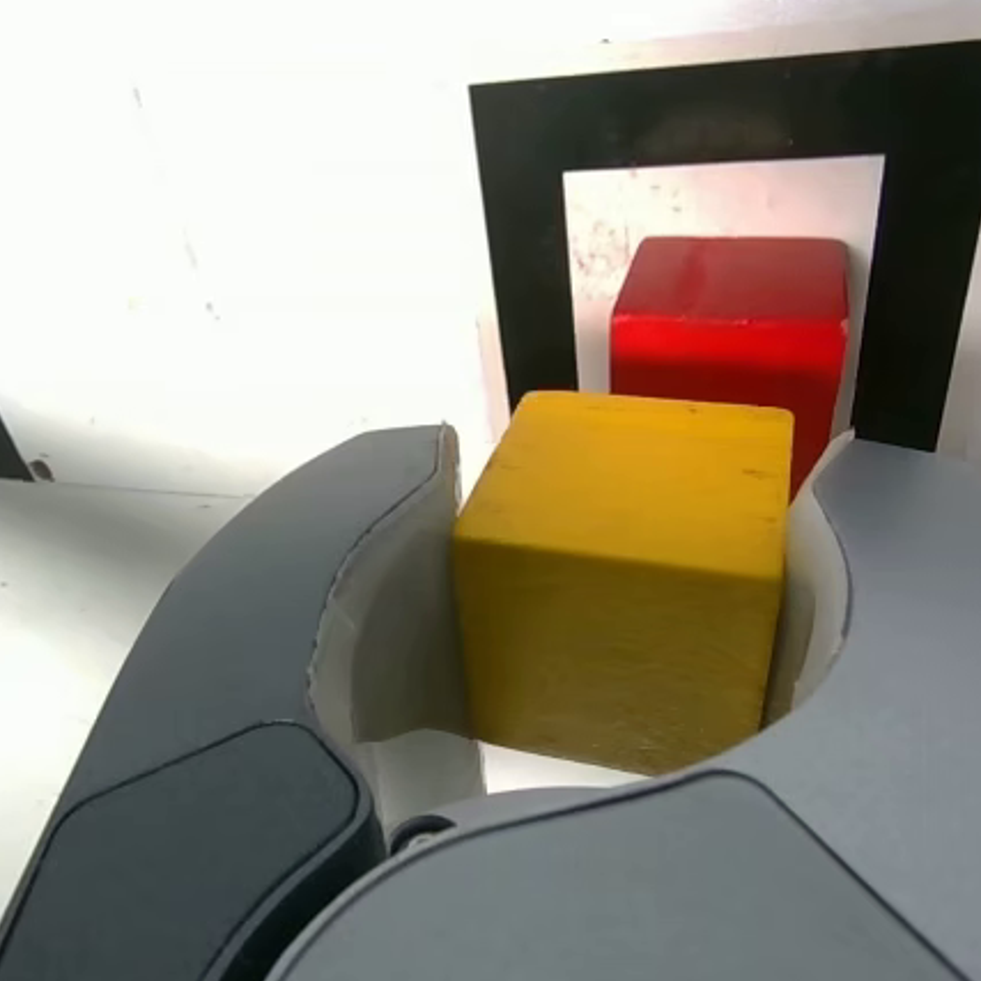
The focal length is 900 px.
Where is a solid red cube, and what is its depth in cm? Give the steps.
Location: (722, 320)
Endpoints: (613, 362), (843, 368)
Apparent span = √((843 − 613)² + (368 − 362)²) = 230 px
Real span ≈ 3.8 cm
Distance = focal length × real span ÷ apparent span = 900 × 3.8 ÷ 230 = 14.9 cm
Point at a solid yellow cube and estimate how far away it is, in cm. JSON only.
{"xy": [619, 534], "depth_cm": 10.6}
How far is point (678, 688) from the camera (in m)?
0.109
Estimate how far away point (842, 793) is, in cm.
6.1
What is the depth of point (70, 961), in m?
0.060
